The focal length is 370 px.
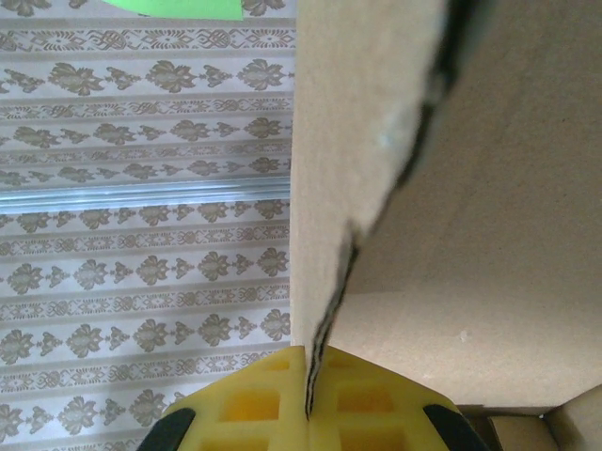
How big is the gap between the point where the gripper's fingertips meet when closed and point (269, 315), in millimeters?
740

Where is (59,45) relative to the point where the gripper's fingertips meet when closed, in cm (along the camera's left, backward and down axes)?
(31.9, -37.9, -27.0)

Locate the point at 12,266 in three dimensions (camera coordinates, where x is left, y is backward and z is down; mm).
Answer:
(644, -803, 91)

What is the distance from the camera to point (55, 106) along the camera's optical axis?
57.9 centimetres

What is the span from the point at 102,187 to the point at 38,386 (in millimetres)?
432

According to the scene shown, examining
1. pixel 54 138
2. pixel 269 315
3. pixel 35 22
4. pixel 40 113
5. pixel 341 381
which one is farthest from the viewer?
pixel 269 315

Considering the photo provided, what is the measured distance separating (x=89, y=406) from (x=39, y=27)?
675mm

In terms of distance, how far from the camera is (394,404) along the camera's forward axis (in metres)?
0.066

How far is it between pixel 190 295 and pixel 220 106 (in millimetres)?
420

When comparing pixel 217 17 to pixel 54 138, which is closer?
pixel 217 17

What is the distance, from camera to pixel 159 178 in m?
0.836

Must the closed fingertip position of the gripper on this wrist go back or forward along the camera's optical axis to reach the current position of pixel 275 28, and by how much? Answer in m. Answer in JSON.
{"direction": "forward", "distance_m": 0.385}

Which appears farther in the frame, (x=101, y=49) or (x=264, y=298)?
(x=264, y=298)

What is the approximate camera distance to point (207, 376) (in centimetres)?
76.2

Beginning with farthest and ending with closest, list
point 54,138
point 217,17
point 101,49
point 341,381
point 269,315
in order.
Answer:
1. point 269,315
2. point 54,138
3. point 101,49
4. point 217,17
5. point 341,381

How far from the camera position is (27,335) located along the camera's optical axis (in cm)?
76.0

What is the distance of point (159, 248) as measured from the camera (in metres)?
0.840

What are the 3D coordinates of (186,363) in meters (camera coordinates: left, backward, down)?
(0.246, -0.767, 0.290)

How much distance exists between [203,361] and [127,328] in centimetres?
17.9

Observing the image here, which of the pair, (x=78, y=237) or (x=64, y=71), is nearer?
(x=64, y=71)

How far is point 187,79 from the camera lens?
553 mm

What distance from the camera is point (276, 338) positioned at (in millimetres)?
796

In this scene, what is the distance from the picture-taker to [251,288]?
82.7 cm

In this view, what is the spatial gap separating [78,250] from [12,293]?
0.155 m

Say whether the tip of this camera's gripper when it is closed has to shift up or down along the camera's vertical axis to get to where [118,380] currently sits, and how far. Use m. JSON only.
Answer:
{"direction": "down", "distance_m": 0.283}

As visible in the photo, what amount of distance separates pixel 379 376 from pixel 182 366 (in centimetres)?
78.7

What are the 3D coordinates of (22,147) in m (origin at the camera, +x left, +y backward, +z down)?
(0.522, -0.673, -0.143)
